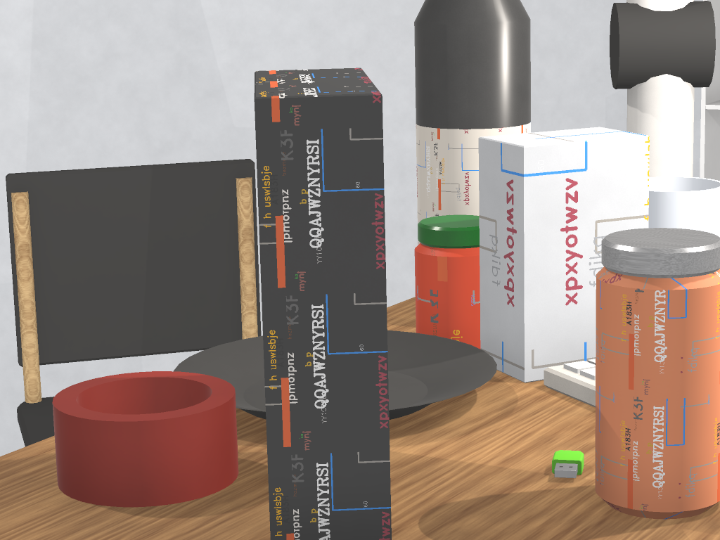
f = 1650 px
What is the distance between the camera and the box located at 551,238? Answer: 109.7cm.
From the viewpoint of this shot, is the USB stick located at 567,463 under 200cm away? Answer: Yes.
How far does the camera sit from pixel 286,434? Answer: 81.3cm.
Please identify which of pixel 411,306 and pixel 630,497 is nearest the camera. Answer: Pixel 630,497.
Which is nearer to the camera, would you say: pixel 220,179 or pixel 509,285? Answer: Pixel 509,285.
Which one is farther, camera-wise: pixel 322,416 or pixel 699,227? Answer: Pixel 699,227.
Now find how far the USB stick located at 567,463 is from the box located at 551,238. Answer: 22.0cm.
